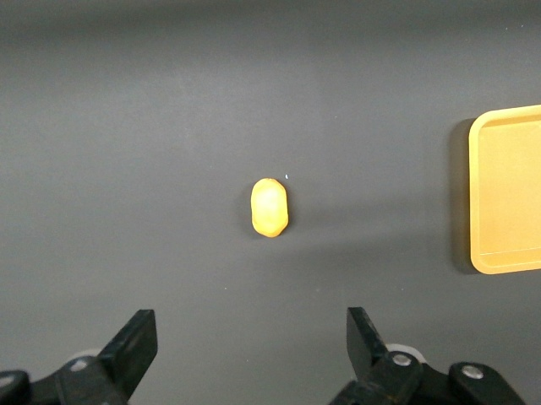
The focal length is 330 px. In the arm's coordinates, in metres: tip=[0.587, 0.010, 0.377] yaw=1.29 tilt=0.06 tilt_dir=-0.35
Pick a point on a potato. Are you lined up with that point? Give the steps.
Potato: pixel (270, 207)
Going straight down, the gripper lands at: (267, 215)
Gap right in the picture ≈ 0.005 m
Gap up in the picture ≈ 0.012 m
Picture right, in the arm's axes = (cos(yaw), sin(yaw)) = (cos(1.29), sin(1.29)) = (0.277, 0.961)
Picture up, in the arm's axes = (-sin(yaw), cos(yaw)) = (-0.961, 0.277)
Move = gap right × picture right + gap up × picture up = 0.005 × (0.277, 0.961) + 0.012 × (-0.961, 0.277) = (-0.010, 0.008) m
New position = tip + move = (0.587, 0.010) + (-0.010, 0.008) = (0.577, 0.018) m
Length of the move = √((-0.010)² + 0.008²) = 0.013 m
Lined up (within 0.02 m)? 0.013 < 0.02, so yes
